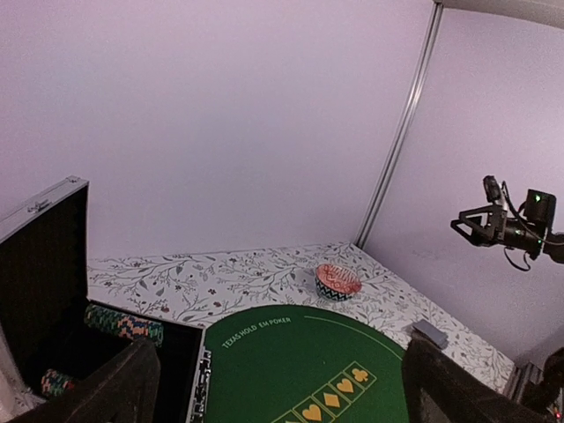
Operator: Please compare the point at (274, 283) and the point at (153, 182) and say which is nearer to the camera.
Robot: The point at (153, 182)
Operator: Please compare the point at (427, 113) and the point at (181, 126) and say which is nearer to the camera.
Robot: The point at (181, 126)
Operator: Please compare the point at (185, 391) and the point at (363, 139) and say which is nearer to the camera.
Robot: The point at (185, 391)
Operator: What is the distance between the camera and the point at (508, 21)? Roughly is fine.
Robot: 61 cm
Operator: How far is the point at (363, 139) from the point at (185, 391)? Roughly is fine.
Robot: 80 cm
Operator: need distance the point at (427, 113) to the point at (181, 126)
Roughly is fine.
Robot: 77 cm
